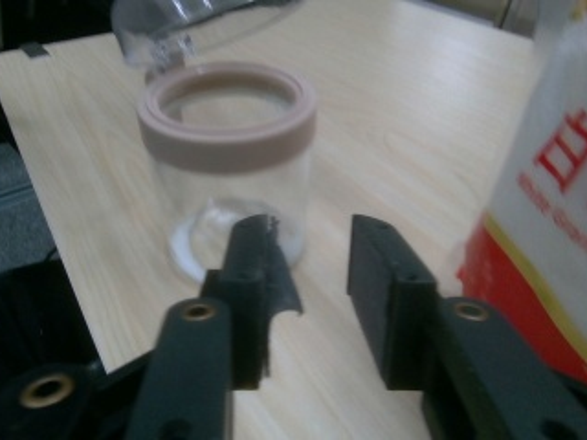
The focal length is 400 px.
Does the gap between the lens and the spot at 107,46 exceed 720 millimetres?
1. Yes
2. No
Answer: 2
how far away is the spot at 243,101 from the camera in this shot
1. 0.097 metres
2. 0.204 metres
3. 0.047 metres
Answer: 2
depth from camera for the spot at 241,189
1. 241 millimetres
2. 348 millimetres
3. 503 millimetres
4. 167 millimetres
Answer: 4
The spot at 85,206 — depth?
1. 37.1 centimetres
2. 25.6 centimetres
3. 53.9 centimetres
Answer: 2
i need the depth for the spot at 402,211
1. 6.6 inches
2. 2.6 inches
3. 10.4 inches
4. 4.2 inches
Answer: 3
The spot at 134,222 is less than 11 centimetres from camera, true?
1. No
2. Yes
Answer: 1
